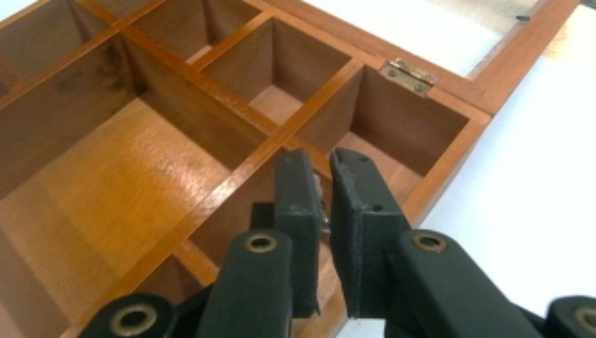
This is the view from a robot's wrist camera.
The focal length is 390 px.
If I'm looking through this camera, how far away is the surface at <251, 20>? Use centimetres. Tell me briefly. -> The estimated depth of the surface at <251, 20> from the camera is 21.5 centimetres.
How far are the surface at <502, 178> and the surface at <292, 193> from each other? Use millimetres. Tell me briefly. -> Measured in 3D, the distance from the surface at <502, 178> to the surface at <292, 193> is 173 millimetres.
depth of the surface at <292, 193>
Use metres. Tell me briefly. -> The surface at <292, 193> appears at a camera distance of 0.086 metres.
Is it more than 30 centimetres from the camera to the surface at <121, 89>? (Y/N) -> N
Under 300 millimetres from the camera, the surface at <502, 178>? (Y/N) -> Y
